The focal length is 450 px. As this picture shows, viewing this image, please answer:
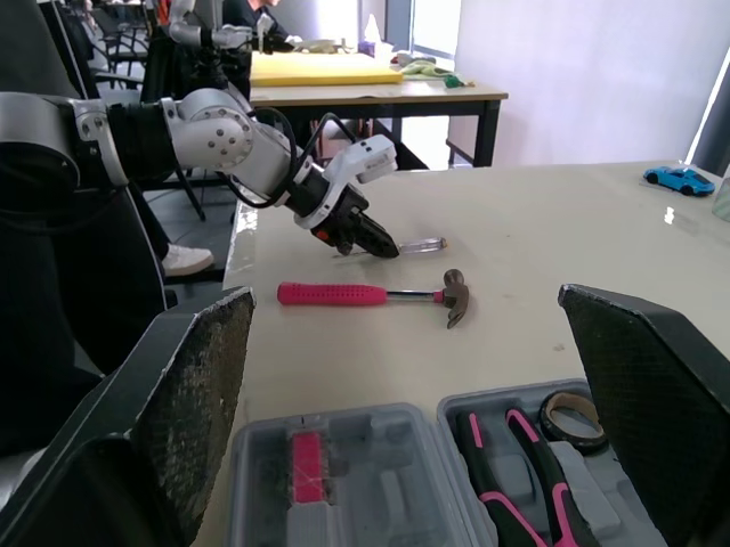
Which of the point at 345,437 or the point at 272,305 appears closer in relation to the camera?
the point at 345,437

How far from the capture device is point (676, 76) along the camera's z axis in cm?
87.5

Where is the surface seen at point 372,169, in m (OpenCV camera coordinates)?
(0.004, -0.105, 0.444)

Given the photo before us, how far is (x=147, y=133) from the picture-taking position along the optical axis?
0.360 meters

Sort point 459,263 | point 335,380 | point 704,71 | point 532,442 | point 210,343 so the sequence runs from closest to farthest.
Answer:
point 210,343, point 532,442, point 335,380, point 459,263, point 704,71

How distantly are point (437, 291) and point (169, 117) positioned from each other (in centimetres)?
27.7

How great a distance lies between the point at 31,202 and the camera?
0.312m

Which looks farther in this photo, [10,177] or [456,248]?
[456,248]

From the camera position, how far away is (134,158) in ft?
1.181

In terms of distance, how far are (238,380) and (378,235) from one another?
0.384m

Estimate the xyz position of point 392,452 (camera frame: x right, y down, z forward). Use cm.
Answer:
(1.5, 11.0, 27.0)

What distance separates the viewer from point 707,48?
0.819m

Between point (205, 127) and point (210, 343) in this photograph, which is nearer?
point (210, 343)

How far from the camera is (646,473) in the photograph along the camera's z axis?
7.3cm

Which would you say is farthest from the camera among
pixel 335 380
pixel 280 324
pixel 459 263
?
pixel 459 263

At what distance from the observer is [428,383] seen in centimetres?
33.3

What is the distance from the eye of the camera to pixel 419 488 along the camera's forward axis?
24.8cm

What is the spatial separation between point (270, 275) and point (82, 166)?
19.2cm

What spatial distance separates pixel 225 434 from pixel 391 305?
341 millimetres

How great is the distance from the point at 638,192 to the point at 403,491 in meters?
0.650

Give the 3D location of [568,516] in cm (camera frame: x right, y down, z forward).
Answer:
(10.2, 12.5, 22.4)

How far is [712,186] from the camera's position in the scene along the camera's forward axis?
2.120 ft

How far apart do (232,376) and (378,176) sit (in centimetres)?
38.7
